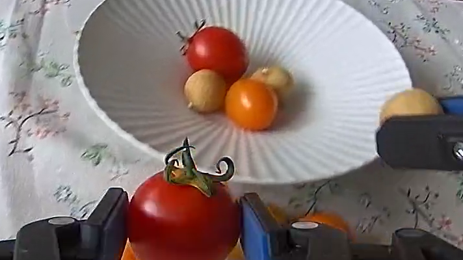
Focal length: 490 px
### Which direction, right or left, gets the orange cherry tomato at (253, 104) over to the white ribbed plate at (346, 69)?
right

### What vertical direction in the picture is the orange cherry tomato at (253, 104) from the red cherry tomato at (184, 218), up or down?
up

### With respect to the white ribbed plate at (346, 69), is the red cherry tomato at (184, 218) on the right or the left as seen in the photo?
left

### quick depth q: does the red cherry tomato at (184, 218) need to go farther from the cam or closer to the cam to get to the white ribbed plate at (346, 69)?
farther

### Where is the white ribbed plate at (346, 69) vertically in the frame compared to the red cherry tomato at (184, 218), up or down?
up

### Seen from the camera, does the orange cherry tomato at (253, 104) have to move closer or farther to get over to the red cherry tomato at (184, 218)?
closer

